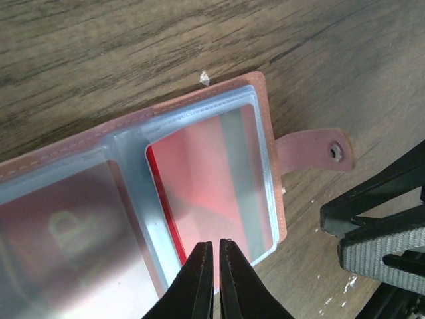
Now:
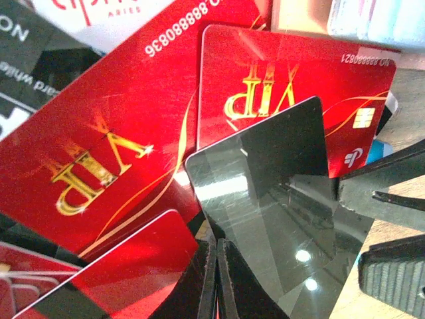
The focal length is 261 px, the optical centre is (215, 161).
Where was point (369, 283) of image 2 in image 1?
moved
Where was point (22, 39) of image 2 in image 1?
out of view
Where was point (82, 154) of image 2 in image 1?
out of view
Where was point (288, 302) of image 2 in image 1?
out of view
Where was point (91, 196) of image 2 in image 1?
out of view
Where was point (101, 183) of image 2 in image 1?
out of view
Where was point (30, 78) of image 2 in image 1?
out of view
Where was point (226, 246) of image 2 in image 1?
on the gripper
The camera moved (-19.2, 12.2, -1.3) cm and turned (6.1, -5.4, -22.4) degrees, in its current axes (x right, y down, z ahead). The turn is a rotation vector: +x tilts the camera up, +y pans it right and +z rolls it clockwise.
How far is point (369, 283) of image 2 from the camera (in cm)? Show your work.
Match in image 1: it moved, so can't triangulate
Depth ≈ 8.2 cm
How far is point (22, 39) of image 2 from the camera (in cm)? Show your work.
Match in image 1: out of view, so can't triangulate
Depth ≈ 5.8 cm
